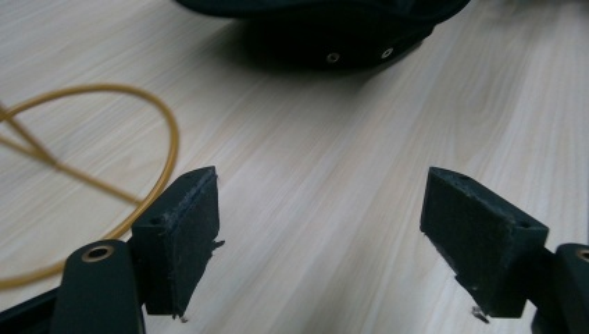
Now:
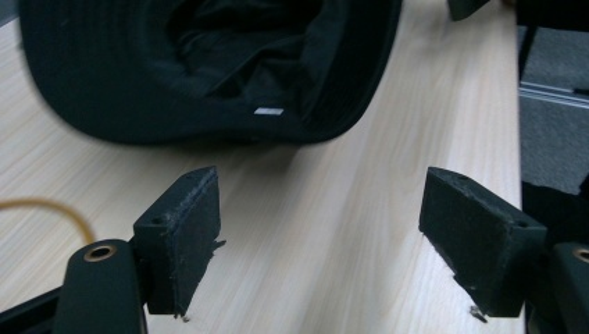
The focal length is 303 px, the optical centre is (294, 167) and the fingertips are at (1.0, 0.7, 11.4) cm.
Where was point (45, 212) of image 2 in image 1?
[131, 98]
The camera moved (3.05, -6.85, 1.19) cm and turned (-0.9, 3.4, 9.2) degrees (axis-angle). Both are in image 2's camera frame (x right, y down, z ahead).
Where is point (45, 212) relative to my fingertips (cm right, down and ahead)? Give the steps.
Same point in image 1: (131, 98)
Lens distortion: small
Without the rotation = (131, 98) rotated by (0.9, -3.4, -9.2) degrees = (97, 120)
Parallax in y = 120 - 212 = -92 px
Pixels from centre = 120 - 167 = -47 px
Depth = (focal length × move down - pixels from centre × move ahead) / parallax = (303 × (-6.85) - (-47) × 1.19) / (-92) = (-2075.55 - (-55.93)) / (-92) = -2019.62 / (-92) = 22.0 cm
Right of the camera ≈ -18.4 cm
Down from the camera ≈ 3.3 cm
Offset = (right, down, depth) - fingertips = (-18.4, 3.3, 22.0) - (1.0, 0.7, 11.4) = (-19.4, 2.6, 10.6) cm
If I closed now, would that point be between the fingertips? no
